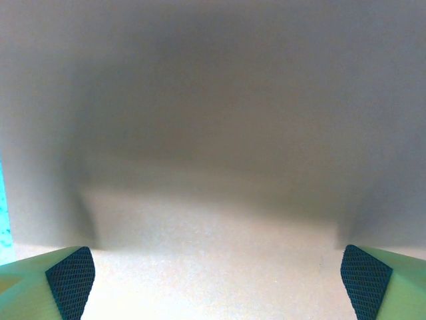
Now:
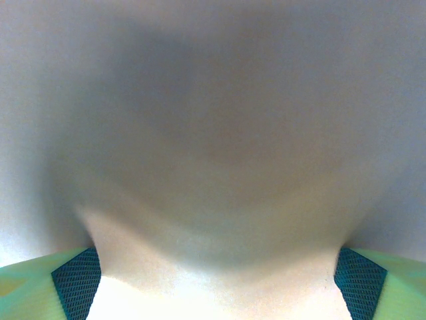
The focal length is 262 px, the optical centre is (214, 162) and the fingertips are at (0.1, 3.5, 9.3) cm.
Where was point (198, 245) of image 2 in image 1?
[200, 227]
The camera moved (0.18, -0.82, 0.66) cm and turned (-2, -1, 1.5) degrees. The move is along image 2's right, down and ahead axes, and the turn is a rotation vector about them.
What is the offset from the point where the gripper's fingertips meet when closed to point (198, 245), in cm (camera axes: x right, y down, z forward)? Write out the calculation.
In image 1: (200, 227)
Lens distortion: small
Corrected for the turn = (200, 227) rotated by (2, 1, -1.5) degrees = (206, 218)
Parallax in y = 218 - 245 = -27 px
Pixels from centre = 218 - 162 = 56 px
Depth = (focal length * move down - pixels from centre * move ahead) / parallax = (262 * (-0.82) - 56 * 0.66) / (-27) = (-214.84 - 36.96) / (-27) = -251.8 / (-27) = 9.3 cm
Right of the camera = (x - centre x) * depth / focal length = (198 - 214) * 9.3 / 262 = -0.6 cm
Down from the camera = (y - centre y) * depth / focal length = (245 - 162) * 9.3 / 262 = 2.9 cm
Offset = (right, down, depth) - fingertips = (-0.6, 2.9, 9.3) - (0.1, 3.5, 9.3) = (-0.7, -0.6, 0.0) cm
Between the fingers? yes
